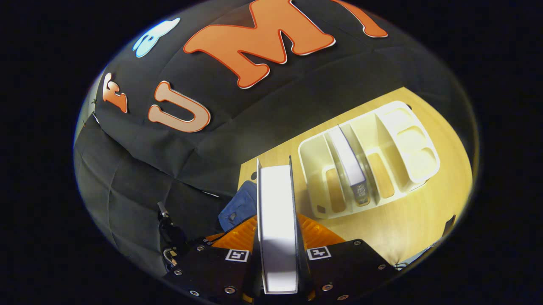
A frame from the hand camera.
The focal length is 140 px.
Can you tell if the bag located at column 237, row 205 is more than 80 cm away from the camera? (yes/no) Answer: No.
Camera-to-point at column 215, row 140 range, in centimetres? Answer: 65.4 cm.
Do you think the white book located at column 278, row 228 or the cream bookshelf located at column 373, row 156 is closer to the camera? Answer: The white book.
